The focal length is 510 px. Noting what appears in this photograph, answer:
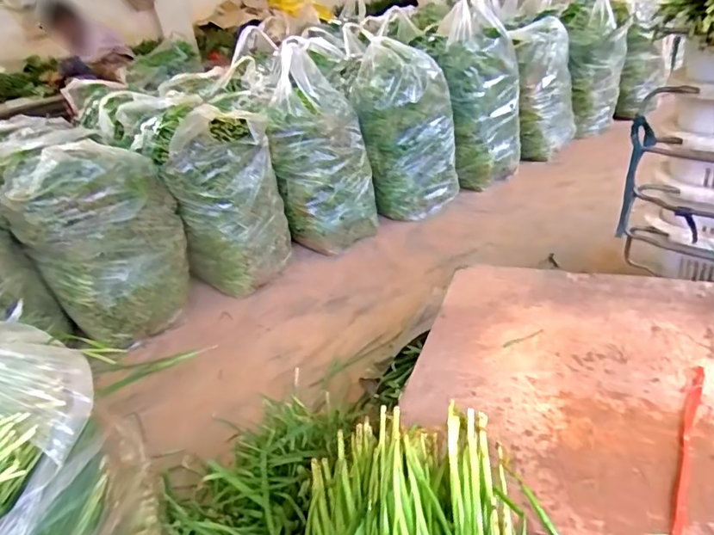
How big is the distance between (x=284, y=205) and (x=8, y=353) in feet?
3.621

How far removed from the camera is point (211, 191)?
1.315 m

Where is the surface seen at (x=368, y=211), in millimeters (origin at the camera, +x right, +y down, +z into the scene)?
(36, -181, 1620)

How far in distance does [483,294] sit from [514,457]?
0.274 metres

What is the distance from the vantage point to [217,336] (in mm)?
1332

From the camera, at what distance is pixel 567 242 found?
1496 millimetres

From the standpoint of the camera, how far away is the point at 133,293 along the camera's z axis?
125.7 cm

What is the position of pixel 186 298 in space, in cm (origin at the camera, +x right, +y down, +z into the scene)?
(-46.6, 8.6, 138.5)

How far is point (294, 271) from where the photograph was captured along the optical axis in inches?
60.14

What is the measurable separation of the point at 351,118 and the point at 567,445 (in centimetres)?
127.4

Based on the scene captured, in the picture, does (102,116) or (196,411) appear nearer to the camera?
(196,411)

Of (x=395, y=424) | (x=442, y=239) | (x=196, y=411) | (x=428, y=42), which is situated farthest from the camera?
(x=428, y=42)

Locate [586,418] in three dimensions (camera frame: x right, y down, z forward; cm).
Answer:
(22.9, 15.1, 50.5)

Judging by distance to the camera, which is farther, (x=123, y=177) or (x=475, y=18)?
(x=475, y=18)

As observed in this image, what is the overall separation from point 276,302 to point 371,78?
733 mm

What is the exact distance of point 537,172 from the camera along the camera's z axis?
1963 millimetres

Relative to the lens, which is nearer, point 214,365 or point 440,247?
point 214,365

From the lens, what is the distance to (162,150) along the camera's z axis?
50.96 inches

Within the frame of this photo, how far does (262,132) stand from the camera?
1345mm

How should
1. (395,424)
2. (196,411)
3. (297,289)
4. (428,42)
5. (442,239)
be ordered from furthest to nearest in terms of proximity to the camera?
(428,42) > (442,239) > (297,289) > (196,411) > (395,424)

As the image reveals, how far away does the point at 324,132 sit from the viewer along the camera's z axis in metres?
1.467

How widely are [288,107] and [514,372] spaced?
1.062m

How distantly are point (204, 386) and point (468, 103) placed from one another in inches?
48.82
